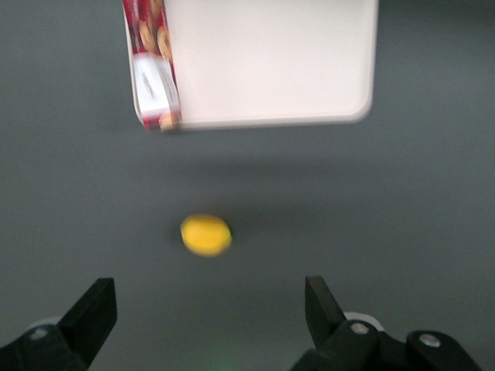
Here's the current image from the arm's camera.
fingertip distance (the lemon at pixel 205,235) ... 376 mm
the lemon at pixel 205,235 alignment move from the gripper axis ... left 29 mm / down 109 mm
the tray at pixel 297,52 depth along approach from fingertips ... 370 mm
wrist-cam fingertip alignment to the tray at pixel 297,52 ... right 116 mm / up 180 mm
